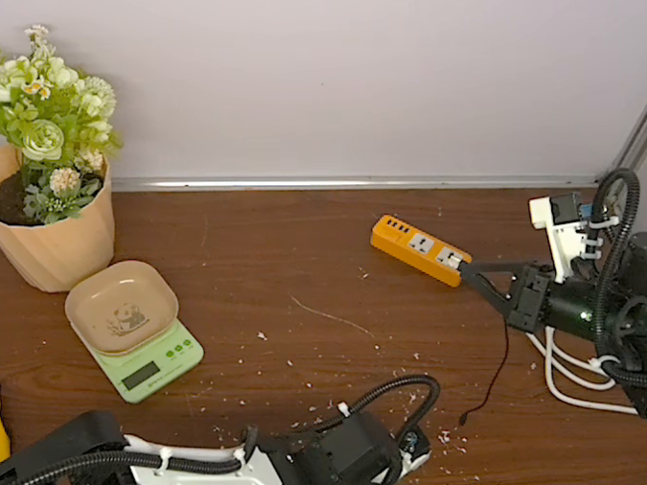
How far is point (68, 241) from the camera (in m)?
0.968
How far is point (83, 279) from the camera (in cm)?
102.9
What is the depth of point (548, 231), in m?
0.721
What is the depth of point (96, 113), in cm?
95.1
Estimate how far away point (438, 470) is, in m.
0.903
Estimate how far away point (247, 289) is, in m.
1.097
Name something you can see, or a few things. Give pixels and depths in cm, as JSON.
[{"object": "beige panda scale bowl", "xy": [122, 305], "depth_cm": 102.9}, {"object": "green white artificial flowers", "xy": [59, 121], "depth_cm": 94.0}, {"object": "beige flower pot", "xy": [78, 252], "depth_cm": 99.2}]
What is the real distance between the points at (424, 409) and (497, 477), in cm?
25.2
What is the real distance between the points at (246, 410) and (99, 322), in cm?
24.9
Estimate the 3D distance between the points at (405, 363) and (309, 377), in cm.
14.3
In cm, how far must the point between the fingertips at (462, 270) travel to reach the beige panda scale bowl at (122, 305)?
49.4
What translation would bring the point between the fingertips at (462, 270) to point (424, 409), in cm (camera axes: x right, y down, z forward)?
-5.9, 14.5, -6.0
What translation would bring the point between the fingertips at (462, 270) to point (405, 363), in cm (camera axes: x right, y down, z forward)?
-1.5, 14.2, 21.3
